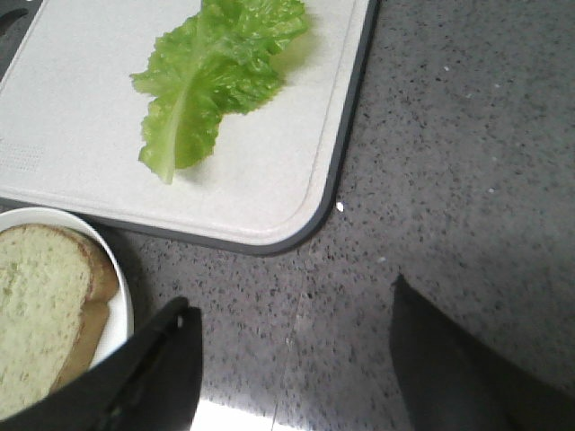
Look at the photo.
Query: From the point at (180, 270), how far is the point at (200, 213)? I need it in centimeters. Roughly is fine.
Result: 4 cm.
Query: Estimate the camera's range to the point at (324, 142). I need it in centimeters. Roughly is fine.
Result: 28 cm.
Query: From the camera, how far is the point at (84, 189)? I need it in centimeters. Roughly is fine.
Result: 31 cm.
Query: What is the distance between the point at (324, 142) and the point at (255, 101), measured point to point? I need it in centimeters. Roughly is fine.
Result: 6 cm.
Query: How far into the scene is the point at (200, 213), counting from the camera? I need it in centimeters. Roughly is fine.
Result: 28 cm.
